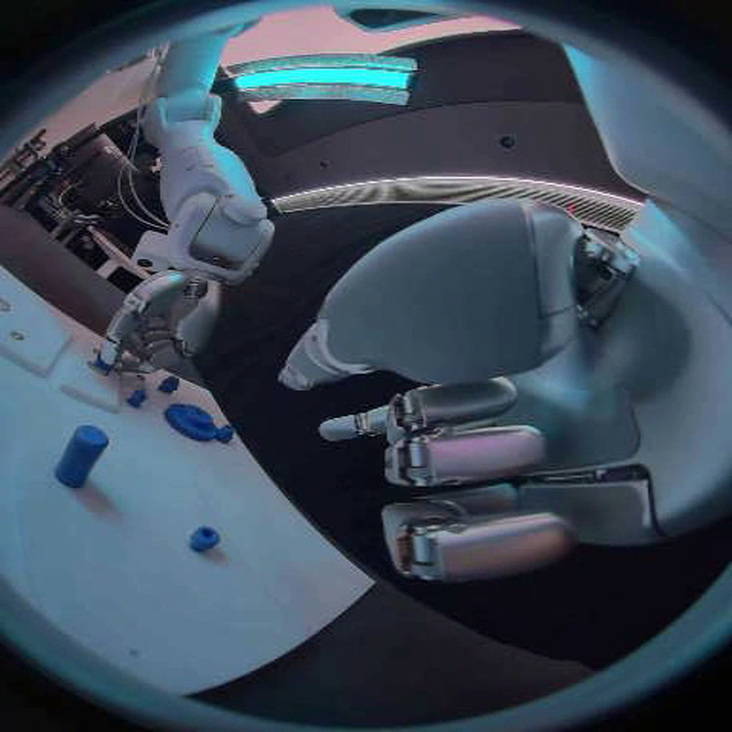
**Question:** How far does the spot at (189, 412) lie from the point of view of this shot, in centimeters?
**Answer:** about 22.0 centimetres

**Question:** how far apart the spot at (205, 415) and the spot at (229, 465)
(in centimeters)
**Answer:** about 7.1 centimetres

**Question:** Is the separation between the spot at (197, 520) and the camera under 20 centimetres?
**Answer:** yes

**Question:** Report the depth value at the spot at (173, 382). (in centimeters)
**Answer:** about 24.7 centimetres

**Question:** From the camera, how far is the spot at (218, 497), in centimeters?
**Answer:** about 14.9 centimetres

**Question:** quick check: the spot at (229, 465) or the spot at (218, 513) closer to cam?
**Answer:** the spot at (218, 513)

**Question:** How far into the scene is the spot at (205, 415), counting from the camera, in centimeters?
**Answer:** about 23.5 centimetres

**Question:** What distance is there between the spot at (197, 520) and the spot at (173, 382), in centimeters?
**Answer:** about 20.8 centimetres

